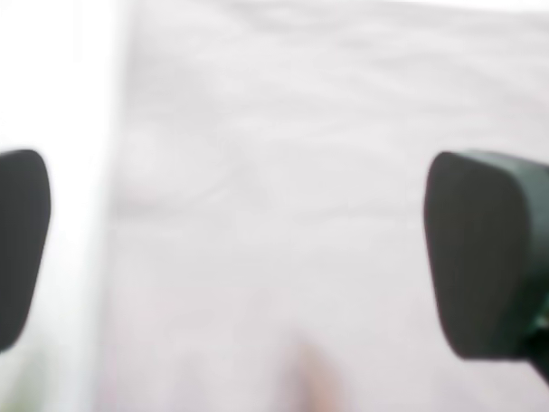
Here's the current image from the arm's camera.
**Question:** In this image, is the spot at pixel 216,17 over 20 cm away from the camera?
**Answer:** Yes.

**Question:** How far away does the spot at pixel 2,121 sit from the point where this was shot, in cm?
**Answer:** 20.8

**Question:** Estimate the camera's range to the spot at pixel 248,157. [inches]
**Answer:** 8.9

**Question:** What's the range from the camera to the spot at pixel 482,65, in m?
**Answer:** 0.265

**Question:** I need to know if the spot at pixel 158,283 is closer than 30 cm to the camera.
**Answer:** Yes.

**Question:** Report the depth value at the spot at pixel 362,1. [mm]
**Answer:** 260

